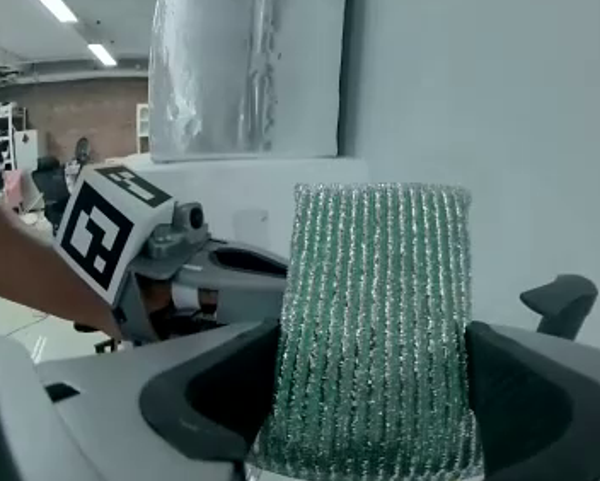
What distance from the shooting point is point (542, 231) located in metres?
0.24

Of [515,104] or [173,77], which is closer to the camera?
[515,104]

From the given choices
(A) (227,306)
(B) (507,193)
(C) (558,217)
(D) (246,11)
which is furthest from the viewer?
(D) (246,11)

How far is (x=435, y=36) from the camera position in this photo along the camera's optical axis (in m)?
0.31

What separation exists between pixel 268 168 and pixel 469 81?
1.168 ft

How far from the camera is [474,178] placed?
0.32 meters

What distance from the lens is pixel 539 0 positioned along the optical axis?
15.1cm

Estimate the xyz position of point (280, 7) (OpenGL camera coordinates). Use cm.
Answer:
(-6.2, 41.4, -36.4)

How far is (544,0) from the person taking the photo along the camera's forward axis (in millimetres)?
145

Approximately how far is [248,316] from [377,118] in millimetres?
456

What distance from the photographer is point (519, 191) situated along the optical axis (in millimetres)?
261

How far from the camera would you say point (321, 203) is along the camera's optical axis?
0.335ft

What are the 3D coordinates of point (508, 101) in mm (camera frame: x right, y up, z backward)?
(281, 188, -243)

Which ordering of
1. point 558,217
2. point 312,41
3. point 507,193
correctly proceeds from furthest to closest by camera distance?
point 312,41 → point 507,193 → point 558,217

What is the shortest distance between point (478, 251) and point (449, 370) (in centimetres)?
34.5

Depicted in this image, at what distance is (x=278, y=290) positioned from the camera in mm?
180

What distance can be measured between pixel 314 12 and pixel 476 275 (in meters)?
0.57

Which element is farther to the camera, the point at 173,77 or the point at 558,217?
the point at 173,77

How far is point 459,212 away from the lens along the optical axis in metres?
0.09

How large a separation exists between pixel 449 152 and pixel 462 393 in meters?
0.38

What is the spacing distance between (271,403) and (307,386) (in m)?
0.01

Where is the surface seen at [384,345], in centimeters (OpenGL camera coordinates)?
(2.7, -3.6, -8.2)
